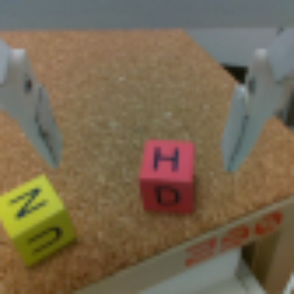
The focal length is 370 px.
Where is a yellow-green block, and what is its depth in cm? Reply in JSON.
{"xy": [36, 218], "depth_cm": 22.3}
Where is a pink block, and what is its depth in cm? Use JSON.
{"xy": [166, 176], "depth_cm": 23.8}
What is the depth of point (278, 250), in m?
0.325
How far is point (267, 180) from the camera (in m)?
0.275
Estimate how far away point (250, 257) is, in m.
0.366
